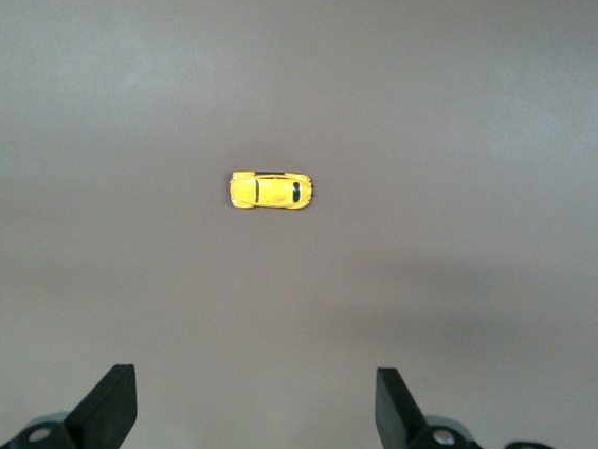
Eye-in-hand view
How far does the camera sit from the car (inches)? Approximately 20.3 inches.
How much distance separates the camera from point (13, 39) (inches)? 20.2 inches or so.
